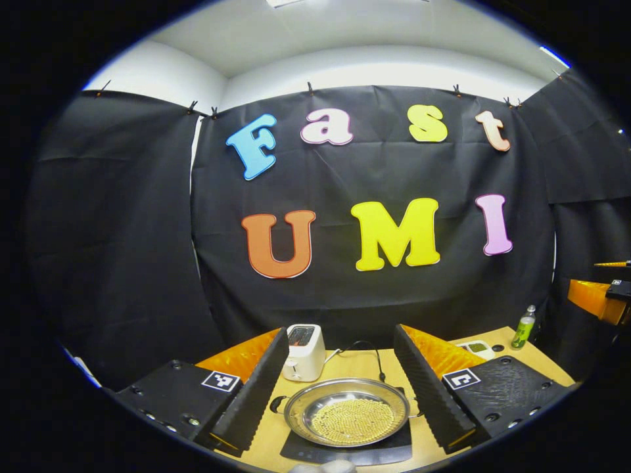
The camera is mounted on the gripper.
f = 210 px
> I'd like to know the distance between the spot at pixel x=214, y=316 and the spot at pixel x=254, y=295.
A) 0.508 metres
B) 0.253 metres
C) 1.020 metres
B) 0.253 metres
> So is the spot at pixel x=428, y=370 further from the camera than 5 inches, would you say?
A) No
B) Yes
A) No
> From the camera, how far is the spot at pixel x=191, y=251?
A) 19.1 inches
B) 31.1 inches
B) 31.1 inches
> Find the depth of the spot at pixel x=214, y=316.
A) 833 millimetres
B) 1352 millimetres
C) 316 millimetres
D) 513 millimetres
A) 833 millimetres
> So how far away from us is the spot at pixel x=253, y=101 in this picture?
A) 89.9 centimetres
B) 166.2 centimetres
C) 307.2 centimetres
A) 89.9 centimetres
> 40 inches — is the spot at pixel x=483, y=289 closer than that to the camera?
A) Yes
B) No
A) Yes
